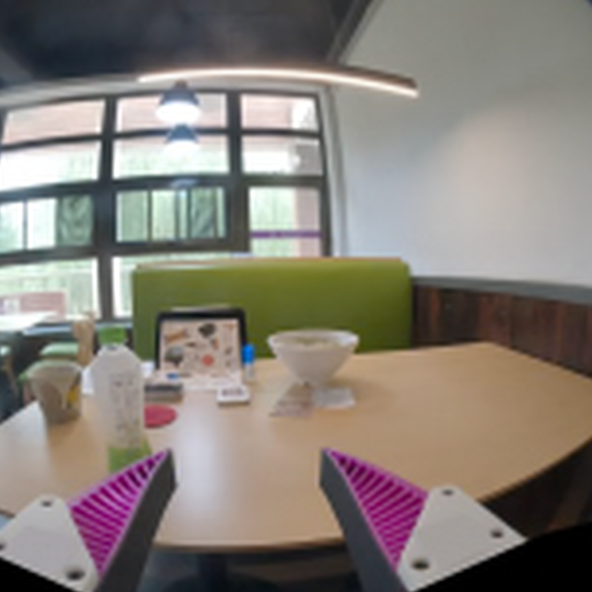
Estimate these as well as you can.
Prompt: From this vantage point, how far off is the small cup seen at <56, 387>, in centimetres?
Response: 45

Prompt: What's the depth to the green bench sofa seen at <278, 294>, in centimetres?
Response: 150

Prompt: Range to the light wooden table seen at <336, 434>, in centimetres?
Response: 48

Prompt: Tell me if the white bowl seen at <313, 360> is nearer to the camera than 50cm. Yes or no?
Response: no

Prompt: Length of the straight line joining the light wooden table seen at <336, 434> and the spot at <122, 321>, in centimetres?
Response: 301

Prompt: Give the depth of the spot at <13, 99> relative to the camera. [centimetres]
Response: 215

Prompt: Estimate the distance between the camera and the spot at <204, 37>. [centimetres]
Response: 238

